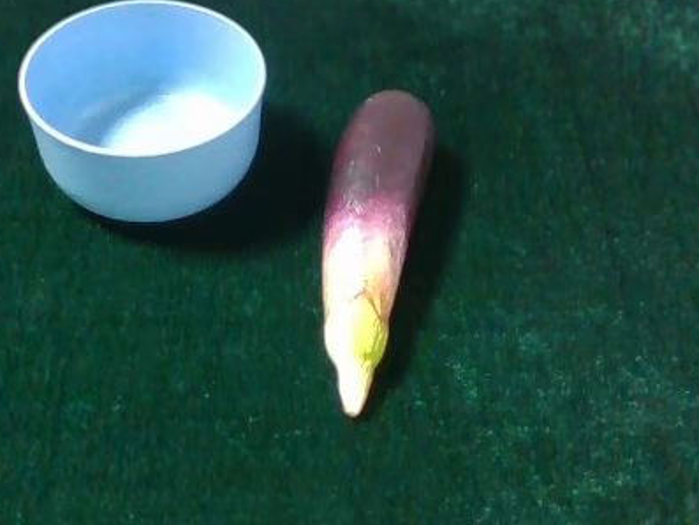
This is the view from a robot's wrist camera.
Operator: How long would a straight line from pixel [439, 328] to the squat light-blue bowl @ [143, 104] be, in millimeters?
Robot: about 198 millimeters
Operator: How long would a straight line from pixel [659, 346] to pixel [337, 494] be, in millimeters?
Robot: about 154 millimeters
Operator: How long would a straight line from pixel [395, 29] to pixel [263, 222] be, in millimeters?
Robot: about 166 millimeters
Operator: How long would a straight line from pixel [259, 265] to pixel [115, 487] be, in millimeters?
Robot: about 124 millimeters
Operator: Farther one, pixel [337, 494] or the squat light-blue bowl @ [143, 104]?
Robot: the squat light-blue bowl @ [143, 104]
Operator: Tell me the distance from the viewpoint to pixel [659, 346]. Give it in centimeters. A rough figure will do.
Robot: about 46 centimeters
